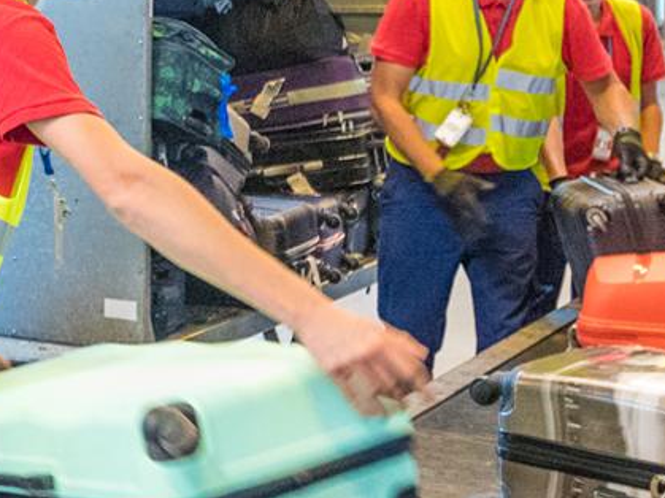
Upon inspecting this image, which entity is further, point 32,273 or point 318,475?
point 32,273

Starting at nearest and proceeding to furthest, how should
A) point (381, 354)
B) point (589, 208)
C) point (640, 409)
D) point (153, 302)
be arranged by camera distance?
1. point (381, 354)
2. point (640, 409)
3. point (589, 208)
4. point (153, 302)

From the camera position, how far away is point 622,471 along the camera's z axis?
230 centimetres

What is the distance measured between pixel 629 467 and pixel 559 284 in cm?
219

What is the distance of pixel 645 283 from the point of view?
3.21 meters

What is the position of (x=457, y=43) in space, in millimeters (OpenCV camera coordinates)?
(327, -536, 4118)

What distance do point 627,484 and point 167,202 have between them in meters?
0.88

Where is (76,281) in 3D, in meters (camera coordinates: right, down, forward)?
(-0.68, 0.09, 4.23)

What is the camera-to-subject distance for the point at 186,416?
5.67 ft

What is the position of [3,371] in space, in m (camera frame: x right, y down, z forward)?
(-0.44, 0.17, 2.14)

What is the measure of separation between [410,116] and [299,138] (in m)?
1.56

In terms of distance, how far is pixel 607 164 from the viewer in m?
4.61

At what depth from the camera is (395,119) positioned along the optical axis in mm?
4043

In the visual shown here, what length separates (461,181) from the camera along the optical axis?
3889mm

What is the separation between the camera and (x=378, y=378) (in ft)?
5.81

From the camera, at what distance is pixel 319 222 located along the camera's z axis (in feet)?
17.1

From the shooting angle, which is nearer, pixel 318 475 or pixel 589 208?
pixel 318 475

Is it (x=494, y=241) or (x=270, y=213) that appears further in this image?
(x=270, y=213)

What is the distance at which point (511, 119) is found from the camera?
13.4ft

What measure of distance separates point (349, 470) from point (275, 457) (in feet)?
0.47

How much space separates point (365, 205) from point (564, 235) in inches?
77.9

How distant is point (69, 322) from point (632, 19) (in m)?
1.97

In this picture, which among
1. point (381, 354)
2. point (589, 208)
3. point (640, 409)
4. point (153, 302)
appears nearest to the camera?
point (381, 354)
